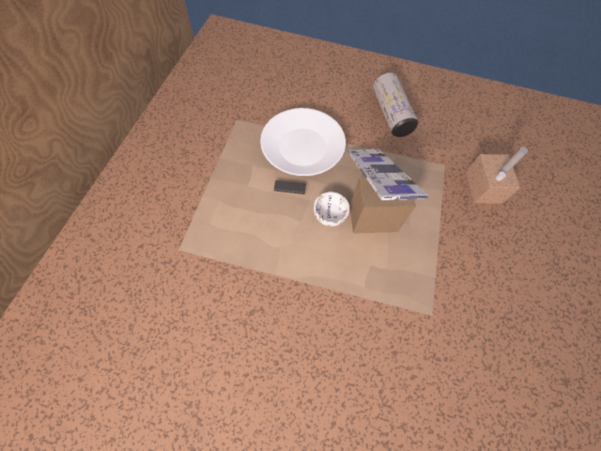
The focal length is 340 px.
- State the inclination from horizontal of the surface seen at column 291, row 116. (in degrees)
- About 33°.
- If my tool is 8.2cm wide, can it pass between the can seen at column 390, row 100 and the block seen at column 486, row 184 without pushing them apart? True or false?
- True.
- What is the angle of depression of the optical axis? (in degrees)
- About 64°.
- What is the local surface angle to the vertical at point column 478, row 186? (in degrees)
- About 0°.
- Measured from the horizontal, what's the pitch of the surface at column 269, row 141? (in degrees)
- About 32°.
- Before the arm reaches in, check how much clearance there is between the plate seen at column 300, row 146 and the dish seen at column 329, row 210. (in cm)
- About 4.4cm.
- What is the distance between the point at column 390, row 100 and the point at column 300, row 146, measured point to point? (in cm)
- About 20.2cm.
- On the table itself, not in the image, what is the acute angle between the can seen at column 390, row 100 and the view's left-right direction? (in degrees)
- About 78°.
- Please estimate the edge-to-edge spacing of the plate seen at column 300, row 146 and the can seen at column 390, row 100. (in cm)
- About 9.5cm.
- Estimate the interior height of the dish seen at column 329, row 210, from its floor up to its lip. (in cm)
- About 2.2cm.
